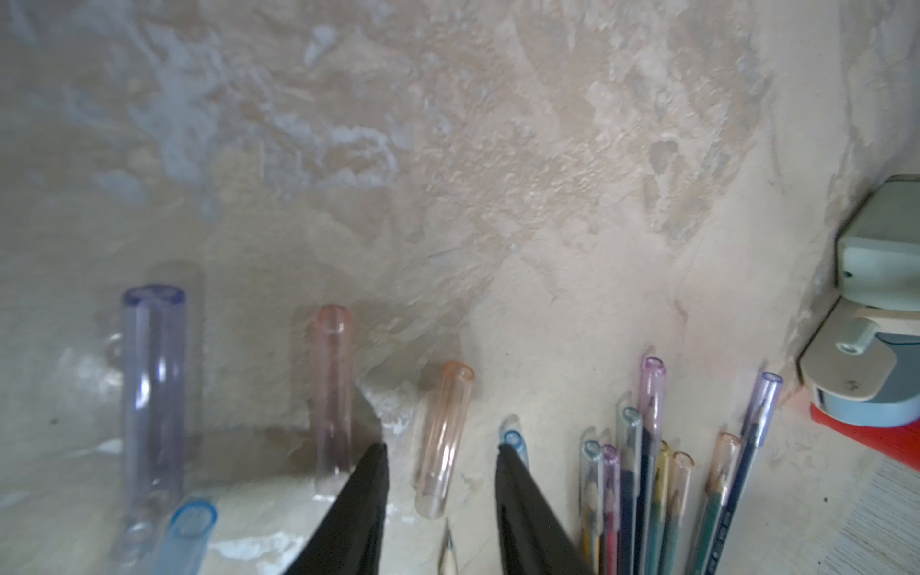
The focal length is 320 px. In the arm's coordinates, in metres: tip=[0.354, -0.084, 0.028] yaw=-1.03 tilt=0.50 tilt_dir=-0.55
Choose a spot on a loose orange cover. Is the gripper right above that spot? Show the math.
Loose orange cover: pixel (448, 423)
Where the gripper would land: (432, 438)
Error right in the picture ≈ 0.006 m
Error up in the picture ≈ 0.004 m
Picture right, in the arm's axes = (cos(yaw), sin(yaw)) = (cos(-1.03), sin(-1.03)) = (0.515, -0.857)
Picture up, in the arm's axes = (-sin(yaw), cos(yaw)) = (0.857, 0.515)
Move = error right × picture right + error up × picture up = 0.006 × (0.515, -0.857) + 0.004 × (0.857, 0.515) = (0.007, -0.003) m
New position = tip + move = (0.354, -0.084) + (0.007, -0.003) = (0.361, -0.087) m
Length of the move = √(0.007² + (-0.003)²) = 0.008 m
Lined up (within 0.02 m)? 0.008 < 0.02, so yes
